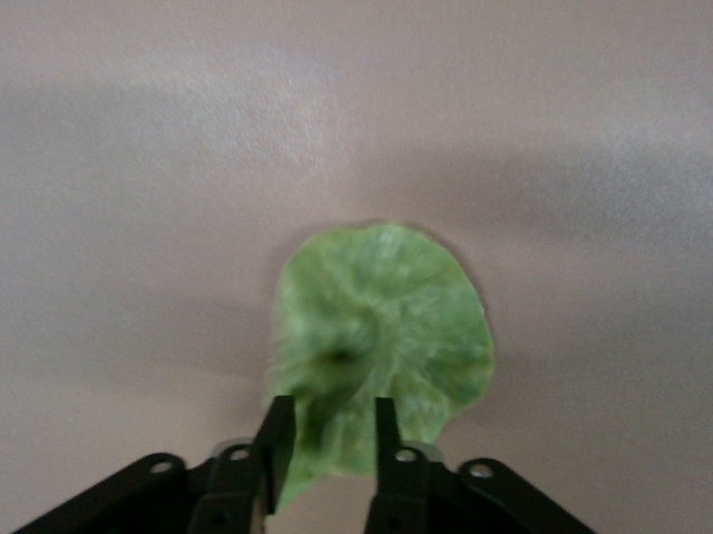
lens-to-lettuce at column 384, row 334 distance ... 183mm
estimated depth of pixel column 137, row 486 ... 104mm
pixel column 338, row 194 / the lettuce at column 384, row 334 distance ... 63mm
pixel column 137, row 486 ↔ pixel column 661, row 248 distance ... 204mm
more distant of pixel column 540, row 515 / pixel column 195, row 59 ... pixel column 195, row 59
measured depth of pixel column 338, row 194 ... 186mm
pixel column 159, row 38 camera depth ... 177mm
